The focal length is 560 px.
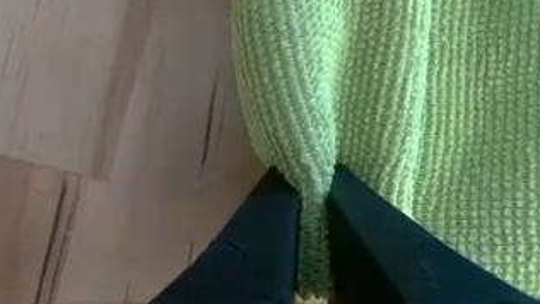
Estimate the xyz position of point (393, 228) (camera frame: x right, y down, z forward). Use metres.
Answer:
(0.017, 0.011, 0.080)

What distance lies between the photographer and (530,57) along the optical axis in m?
0.11

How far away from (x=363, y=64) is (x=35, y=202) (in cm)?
6.3

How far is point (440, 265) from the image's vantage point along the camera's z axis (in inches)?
2.73

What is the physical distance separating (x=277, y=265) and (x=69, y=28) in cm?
5.9

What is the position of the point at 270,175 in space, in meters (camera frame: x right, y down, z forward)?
(0.000, 0.004, 0.098)

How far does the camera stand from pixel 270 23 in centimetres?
9.6

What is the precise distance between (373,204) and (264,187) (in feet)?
0.06

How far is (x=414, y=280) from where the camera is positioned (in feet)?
0.22

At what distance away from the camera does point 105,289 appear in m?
0.10

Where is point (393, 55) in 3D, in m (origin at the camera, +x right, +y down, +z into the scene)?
(0.023, -0.018, 0.102)

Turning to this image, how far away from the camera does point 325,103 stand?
0.321ft

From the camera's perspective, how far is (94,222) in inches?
3.85

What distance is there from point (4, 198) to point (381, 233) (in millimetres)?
64

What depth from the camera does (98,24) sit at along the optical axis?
3.84 inches

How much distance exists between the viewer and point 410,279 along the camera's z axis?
0.217 ft

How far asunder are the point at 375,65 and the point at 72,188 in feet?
0.19

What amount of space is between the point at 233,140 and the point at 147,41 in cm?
2.4
